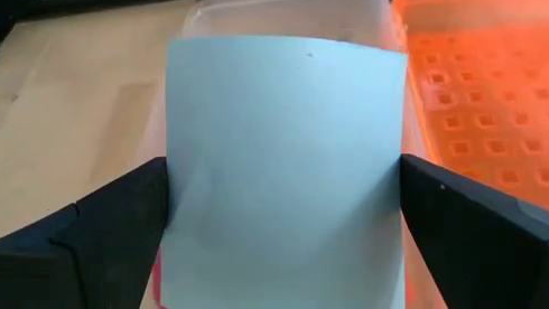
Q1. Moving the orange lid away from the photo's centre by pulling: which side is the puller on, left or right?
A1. right

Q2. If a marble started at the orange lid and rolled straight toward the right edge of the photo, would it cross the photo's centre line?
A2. no

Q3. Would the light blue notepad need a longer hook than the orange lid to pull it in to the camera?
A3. no

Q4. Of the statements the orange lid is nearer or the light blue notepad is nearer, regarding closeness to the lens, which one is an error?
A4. the orange lid is nearer

